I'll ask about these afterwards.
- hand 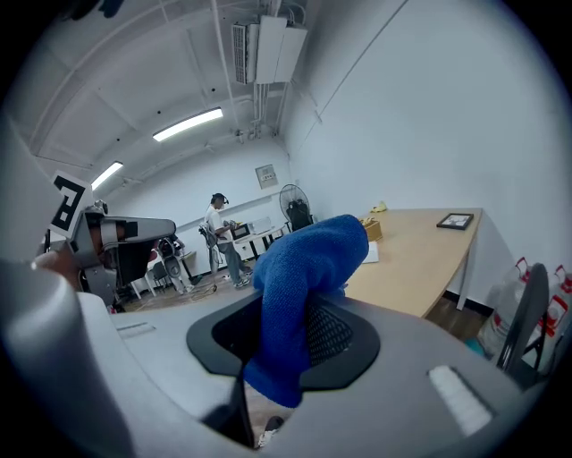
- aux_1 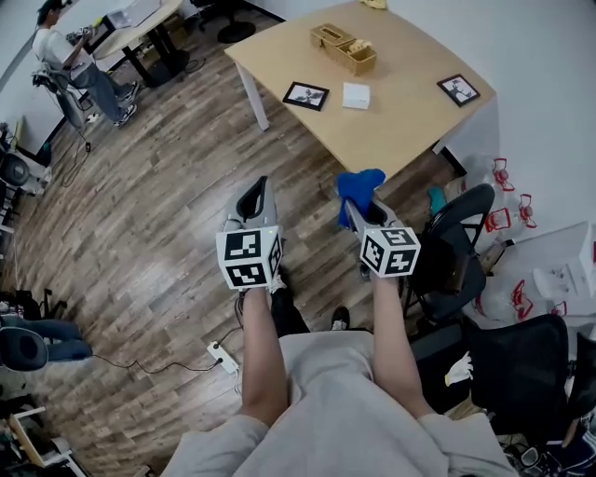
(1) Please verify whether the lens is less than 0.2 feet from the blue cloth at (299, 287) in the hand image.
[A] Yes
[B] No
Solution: B
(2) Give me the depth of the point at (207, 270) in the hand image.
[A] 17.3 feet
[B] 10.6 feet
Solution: B
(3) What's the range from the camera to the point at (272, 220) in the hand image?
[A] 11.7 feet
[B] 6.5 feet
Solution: A
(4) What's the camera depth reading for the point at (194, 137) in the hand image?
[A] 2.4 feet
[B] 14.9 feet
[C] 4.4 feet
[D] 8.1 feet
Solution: D
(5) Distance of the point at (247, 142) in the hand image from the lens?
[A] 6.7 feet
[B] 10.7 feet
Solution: B
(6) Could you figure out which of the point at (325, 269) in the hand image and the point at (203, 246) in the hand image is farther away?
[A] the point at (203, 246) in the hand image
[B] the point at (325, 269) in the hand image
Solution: A
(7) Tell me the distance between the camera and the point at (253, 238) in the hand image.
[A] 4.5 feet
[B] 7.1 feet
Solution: B
